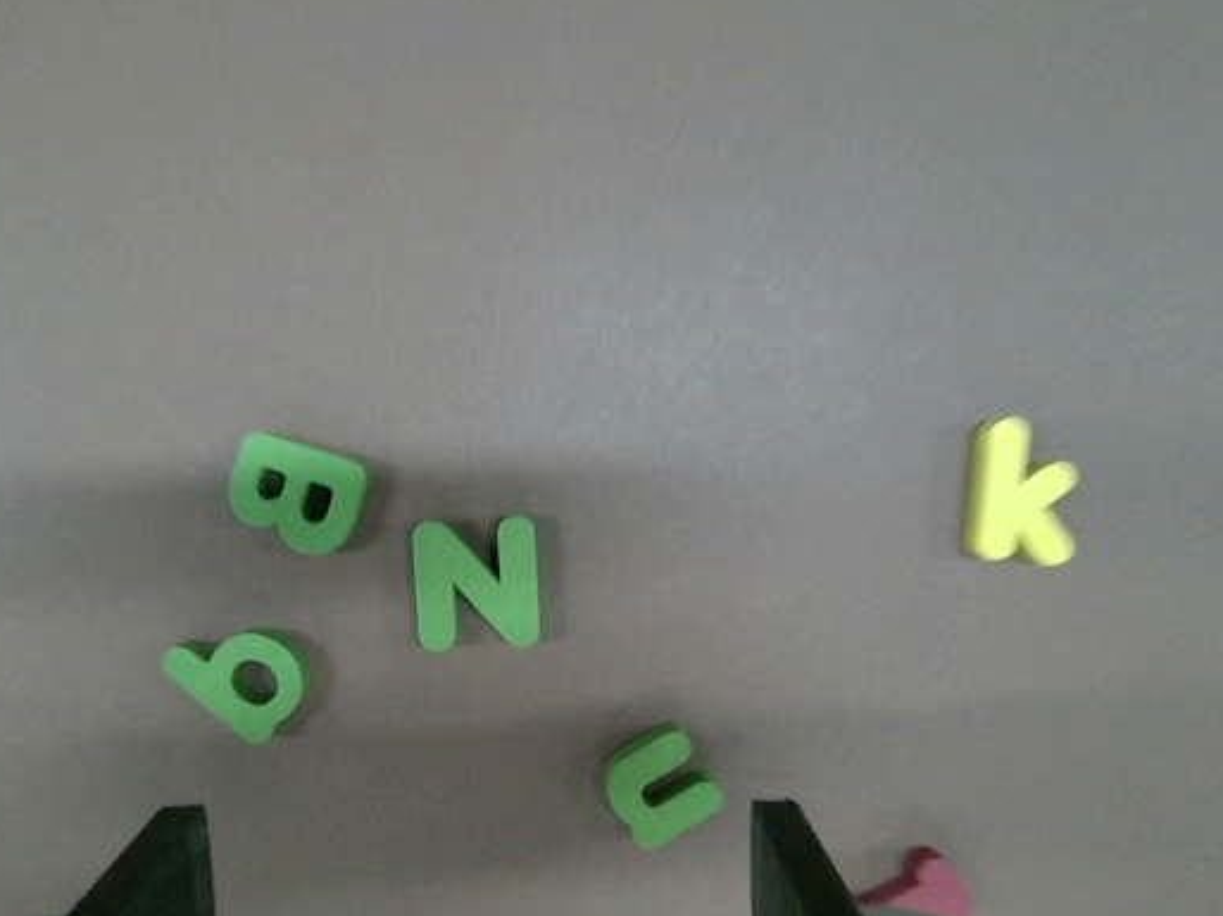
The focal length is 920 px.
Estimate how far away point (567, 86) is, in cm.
22.0
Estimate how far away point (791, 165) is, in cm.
22.0
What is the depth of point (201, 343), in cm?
22.6
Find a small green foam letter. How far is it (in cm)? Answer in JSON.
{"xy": [498, 588], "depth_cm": 22.1}
